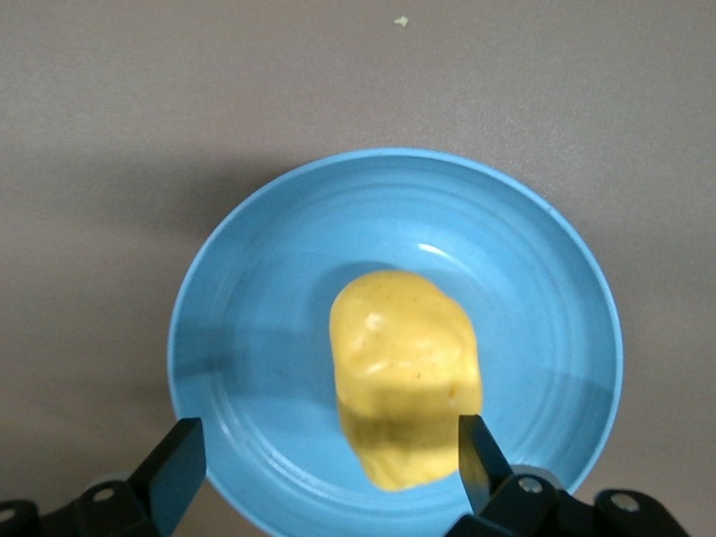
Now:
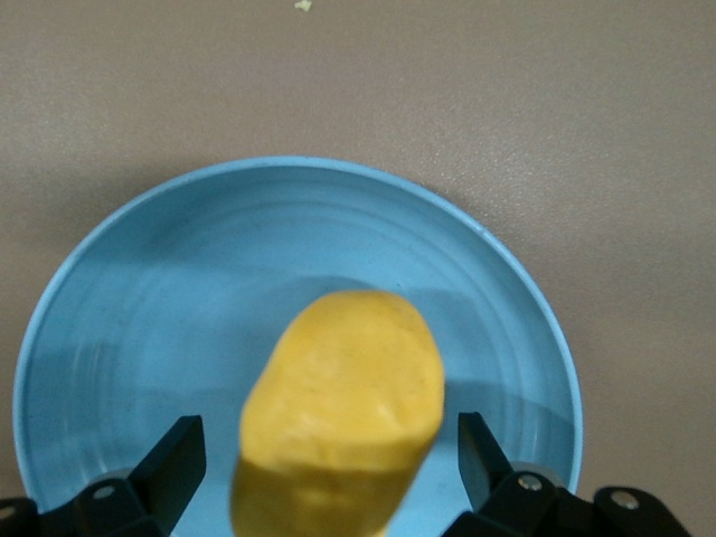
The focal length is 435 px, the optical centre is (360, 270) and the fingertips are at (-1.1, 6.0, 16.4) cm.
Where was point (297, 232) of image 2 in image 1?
[390, 208]
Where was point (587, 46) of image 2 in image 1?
[636, 56]
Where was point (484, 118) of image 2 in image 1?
[547, 115]
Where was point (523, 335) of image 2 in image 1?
[576, 301]
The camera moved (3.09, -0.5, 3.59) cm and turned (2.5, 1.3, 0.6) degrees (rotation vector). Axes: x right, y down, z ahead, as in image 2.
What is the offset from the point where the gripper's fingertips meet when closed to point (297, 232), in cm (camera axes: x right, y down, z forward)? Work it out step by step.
Match in image 1: (390, 208)
Lens distortion: small
With the camera's turn undone = (390, 208) rotated by (-2.5, -1.3, -0.6) degrees = (379, 227)
Shift in x = 379 - 297 = 82 px
Pixels from centre = 379 - 360 = 19 px
Depth = (focal length · move right - pixels from centre · move ahead) / shift = (435 · 3.09 - 19 · 3.59) / 82 = (1344.15 - 68.21) / 82 = 1275.94 / 82 = 15.6 cm
Right of the camera = (x - centre x) · depth / focal length = (297 - 360) · 15.6 / 435 = -2.3 cm
Down from the camera = (y - centre y) · depth / focal length = (232 - 270) · 15.6 / 435 = -1.4 cm
Offset = (right, down, depth) - fingertips = (-2.3, -1.4, 15.6) - (-1.1, 6.0, 16.4) = (-1.2, -7.4, -0.8) cm
Is that point where the fingertips would close? no
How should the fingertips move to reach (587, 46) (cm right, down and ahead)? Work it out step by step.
Match in image 1: (636, 56)
Lens distortion: small
With the camera's turn undone = (636, 56) rotated by (-2.5, -1.3, -0.6) degrees = (615, 79)
Shift in y = 79 - 46 = 33 px
Pixels from centre = 79 - 270 = -191 px
Depth = (focal length · move down - pixels from centre · move ahead) / shift = (435 · (-0.5) - (-191) · 3.59) / 33 = (-217.5 - (-685.69)) / 33 = 468.19 / 33 = 14.2 cm
Right of the camera = (x - centre x) · depth / focal length = (587 - 360) · 14.2 / 435 = 7.4 cm
Down from the camera = (y - centre y) · depth / focal length = (46 - 270) · 14.2 / 435 = -7.3 cm
Offset = (right, down, depth) - fingertips = (7.4, -7.3, 14.2) - (-1.1, 6.0, 16.4) = (8.5, -13.3, -2.2) cm
Is that point where the fingertips would close? no
